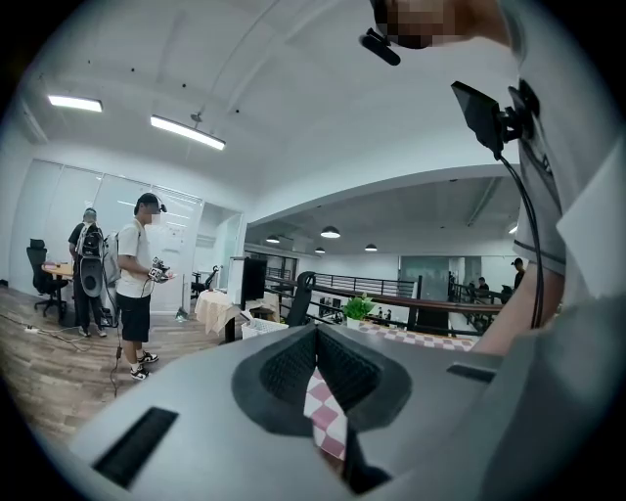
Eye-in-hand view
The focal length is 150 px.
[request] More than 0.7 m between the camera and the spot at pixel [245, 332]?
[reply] yes
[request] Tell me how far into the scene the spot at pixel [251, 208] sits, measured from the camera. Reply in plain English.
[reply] It's roughly 3.5 m from the lens.
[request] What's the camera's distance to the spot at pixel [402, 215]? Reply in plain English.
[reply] It's roughly 4.5 m from the lens.
